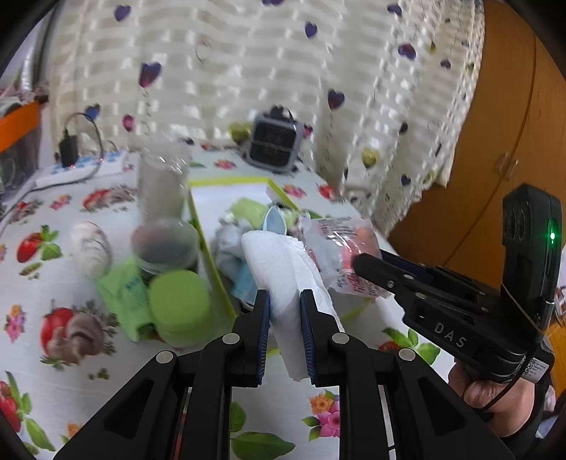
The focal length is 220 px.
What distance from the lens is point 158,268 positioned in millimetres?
167

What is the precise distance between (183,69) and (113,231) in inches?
15.44

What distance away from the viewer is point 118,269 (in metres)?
0.196

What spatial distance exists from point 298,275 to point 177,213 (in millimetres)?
204

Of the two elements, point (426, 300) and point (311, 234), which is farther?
point (311, 234)

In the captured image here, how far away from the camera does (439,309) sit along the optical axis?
0.086 meters

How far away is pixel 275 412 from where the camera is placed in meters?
0.149

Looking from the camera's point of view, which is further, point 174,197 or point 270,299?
point 174,197

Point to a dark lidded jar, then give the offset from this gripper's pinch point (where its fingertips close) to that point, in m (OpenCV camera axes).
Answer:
(165, 248), offset (-0.110, -0.028, 0.052)

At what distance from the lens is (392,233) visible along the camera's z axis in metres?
1.011

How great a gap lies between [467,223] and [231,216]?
0.947 meters

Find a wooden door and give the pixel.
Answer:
(495, 142)

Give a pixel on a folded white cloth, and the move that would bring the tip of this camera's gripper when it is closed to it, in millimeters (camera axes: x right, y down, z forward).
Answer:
(283, 269), offset (1, -17, 0)

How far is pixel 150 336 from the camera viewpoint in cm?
16.9

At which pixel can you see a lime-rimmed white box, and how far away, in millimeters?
[226,189], 366 millimeters

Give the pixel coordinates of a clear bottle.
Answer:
(161, 188)

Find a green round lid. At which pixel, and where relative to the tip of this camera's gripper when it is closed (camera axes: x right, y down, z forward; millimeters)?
(179,301), offset (-78, 11, 17)

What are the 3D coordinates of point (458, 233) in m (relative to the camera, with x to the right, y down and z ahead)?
(0.771, -0.030, 0.723)

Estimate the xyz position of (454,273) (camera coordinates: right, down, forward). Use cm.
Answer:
(15.2, 2.9, 14.7)

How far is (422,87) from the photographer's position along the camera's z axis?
1.822 feet

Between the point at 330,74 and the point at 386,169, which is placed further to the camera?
the point at 386,169

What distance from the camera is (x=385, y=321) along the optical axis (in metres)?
0.255

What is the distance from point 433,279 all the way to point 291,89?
578 millimetres
